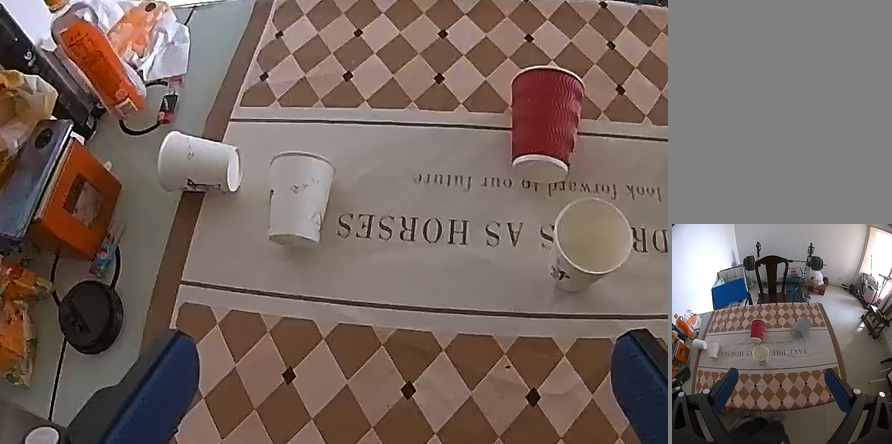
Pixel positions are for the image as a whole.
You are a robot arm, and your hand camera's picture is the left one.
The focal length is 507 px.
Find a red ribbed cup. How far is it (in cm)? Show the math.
Location: (547, 130)
Edges: (546, 65), (546, 181)
Span in the image = 181 − 65 = 116 px
Physical span ≈ 12.9 cm
Depth = focal length × physical span ÷ span in the image = 507 × 12.9 ÷ 116 = 56.4 cm
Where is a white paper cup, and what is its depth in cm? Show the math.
Location: (300, 197)
Edges: (295, 243), (303, 152)
Span in the image = √((303 − 295)² + (243 − 152)²) = 91 px
Physical span ≈ 9.7 cm
Depth = focal length × physical span ÷ span in the image = 507 × 9.7 ÷ 91 = 54.0 cm
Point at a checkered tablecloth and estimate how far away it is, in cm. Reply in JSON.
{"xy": [398, 410], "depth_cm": 45.4}
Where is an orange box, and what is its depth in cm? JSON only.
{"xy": [70, 200], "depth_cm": 50.6}
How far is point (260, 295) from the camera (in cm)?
52.3
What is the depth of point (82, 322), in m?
0.49
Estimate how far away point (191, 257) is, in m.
0.55
